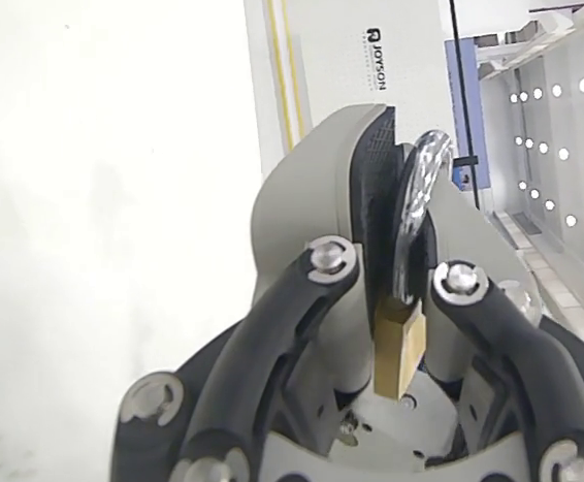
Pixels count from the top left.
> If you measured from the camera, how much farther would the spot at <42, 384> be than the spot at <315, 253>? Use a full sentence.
The spot at <42, 384> is farther from the camera than the spot at <315, 253> by 23.3 centimeters.
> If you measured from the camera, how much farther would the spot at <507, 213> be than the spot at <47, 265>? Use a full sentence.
The spot at <507, 213> is farther from the camera than the spot at <47, 265> by 649.9 centimeters.
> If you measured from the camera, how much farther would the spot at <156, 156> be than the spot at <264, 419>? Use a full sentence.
The spot at <156, 156> is farther from the camera than the spot at <264, 419> by 37.5 centimeters.
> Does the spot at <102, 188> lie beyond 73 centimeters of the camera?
no
